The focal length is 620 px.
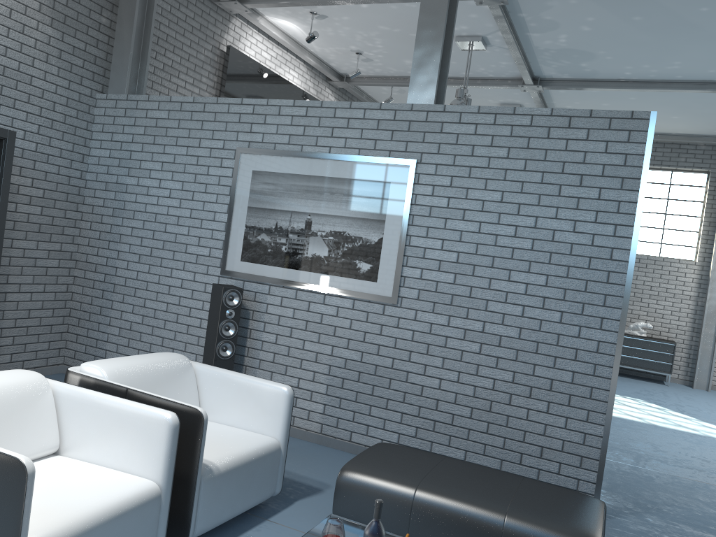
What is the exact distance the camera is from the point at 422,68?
14.2ft

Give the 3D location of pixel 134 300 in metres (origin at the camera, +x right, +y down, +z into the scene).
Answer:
(-1.89, 0.27, 5.24)

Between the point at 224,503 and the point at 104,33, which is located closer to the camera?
the point at 224,503

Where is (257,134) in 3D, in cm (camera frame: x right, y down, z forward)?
(-78, -104, 481)

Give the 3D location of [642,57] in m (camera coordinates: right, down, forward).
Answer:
(3.18, -2.35, 6.92)

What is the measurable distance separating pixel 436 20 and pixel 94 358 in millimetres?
3944

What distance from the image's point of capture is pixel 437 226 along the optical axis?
13.8ft

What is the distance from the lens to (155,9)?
5.57 meters

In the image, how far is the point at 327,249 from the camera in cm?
452

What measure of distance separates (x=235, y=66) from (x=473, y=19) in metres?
2.66

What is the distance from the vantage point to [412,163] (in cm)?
428

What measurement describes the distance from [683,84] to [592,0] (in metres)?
2.56

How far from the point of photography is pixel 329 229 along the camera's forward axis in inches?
178

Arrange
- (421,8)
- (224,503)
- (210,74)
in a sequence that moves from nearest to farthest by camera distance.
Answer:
(224,503) < (421,8) < (210,74)

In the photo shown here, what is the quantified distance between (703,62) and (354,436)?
5.69m

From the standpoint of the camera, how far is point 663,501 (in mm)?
4291

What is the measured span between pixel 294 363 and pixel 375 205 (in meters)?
1.32

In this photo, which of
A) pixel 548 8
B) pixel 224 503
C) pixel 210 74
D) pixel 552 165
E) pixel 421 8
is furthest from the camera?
pixel 210 74

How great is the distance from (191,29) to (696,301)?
28.2 ft

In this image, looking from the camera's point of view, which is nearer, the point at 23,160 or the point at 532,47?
the point at 23,160

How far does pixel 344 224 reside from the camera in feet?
14.7

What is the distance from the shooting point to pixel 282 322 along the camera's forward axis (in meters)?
4.67

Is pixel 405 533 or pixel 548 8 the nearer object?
pixel 405 533
